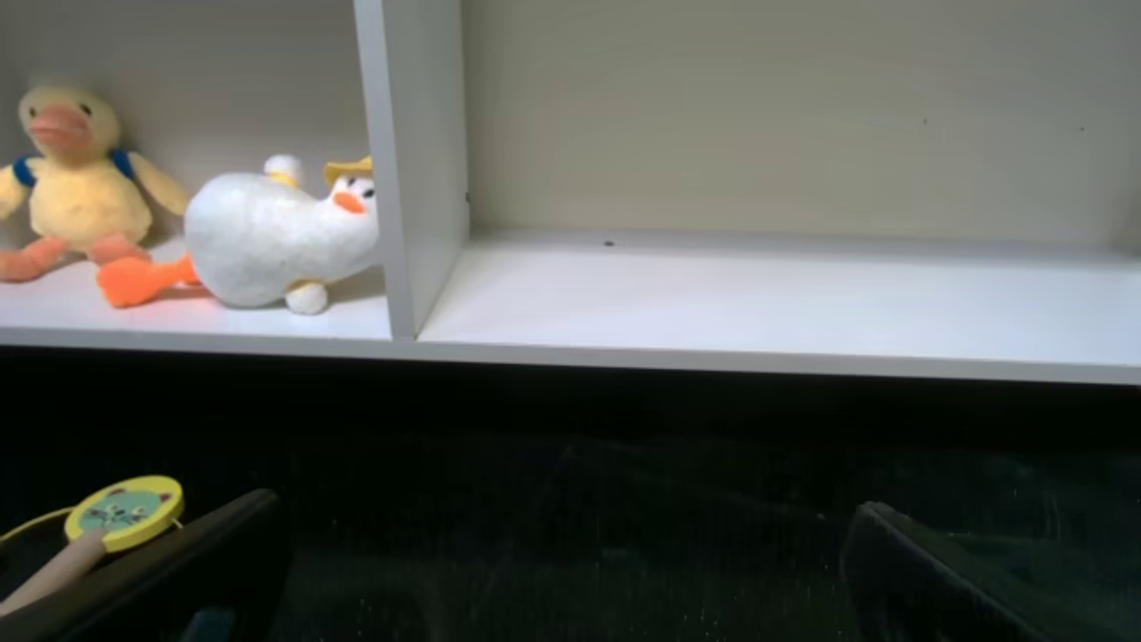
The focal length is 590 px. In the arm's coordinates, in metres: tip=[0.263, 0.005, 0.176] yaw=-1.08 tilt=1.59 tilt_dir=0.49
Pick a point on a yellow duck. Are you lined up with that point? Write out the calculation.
Yellow duck: at (90, 205)
Going straight down, the gripper lands: below the picture
Offset right in the picture ≈ -0.317 m
Offset up in the picture ≈ 0.288 m
Picture right, in the arm's axes = (cos(yaw), sin(yaw)) = (cos(-1.08), sin(-1.08)) = (0.471, -0.882)
Picture up, in the arm's axes = (-sin(yaw), cos(yaw)) = (0.882, 0.471)
Move = offset right × picture right + offset up × picture up = -0.317 × (0.471, -0.882) + 0.288 × (0.882, 0.471) = (0.105, 0.415) m
Target = tip + move = (0.263, 0.005) + (0.105, 0.415) = (0.368, 0.420) m
Length of the move = √(0.105² + 0.415²) = 0.428 m
Lined up (within 0.02 m)? 0.428 ≥ 0.02, so no
